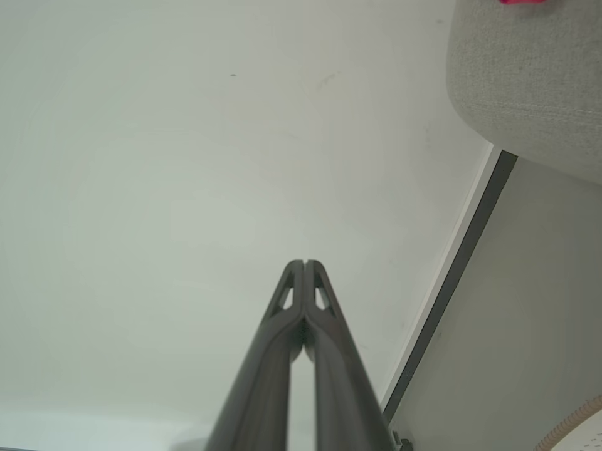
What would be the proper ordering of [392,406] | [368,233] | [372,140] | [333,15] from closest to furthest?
1. [333,15]
2. [372,140]
3. [368,233]
4. [392,406]

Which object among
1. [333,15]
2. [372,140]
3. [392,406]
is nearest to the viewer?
[333,15]

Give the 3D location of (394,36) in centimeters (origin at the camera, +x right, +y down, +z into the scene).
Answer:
(16.2, -32.9, 54.6)

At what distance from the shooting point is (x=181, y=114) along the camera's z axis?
58.5 centimetres

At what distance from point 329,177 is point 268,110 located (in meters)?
0.17

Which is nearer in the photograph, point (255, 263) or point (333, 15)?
point (333, 15)

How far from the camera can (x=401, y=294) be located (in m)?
0.78

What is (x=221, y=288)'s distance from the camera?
2.442 feet

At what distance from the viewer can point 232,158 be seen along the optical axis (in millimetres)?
619

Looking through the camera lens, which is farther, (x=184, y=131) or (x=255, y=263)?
(x=255, y=263)

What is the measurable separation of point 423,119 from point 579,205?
12.16 inches

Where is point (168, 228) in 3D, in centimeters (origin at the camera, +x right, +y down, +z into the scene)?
(-28.9, 0.8, 67.5)

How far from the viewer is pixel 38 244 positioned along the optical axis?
675mm

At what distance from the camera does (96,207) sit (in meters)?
0.65

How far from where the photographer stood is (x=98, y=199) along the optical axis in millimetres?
642

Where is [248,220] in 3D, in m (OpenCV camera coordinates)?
(-0.117, -0.010, 0.675)

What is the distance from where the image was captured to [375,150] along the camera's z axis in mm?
625

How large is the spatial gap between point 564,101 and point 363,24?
43.1 cm

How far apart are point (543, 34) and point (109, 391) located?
3.845ft

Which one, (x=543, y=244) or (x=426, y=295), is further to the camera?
(x=426, y=295)

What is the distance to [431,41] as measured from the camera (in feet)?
1.81

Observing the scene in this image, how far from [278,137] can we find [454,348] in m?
0.67

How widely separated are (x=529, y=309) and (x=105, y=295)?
0.94 metres
